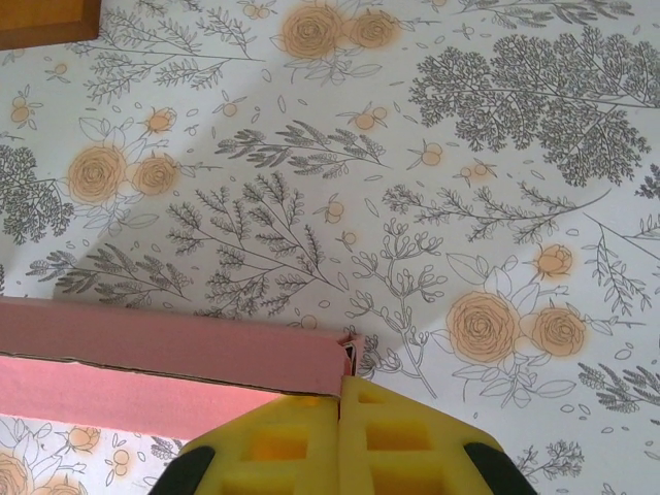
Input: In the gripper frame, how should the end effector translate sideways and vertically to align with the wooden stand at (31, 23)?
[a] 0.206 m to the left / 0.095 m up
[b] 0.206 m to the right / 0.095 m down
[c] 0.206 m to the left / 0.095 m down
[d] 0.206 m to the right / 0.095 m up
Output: a
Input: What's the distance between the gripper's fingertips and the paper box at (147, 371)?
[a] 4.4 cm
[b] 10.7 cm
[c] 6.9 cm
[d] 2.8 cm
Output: a
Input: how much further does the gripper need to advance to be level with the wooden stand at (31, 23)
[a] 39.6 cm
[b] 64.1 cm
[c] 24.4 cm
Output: c
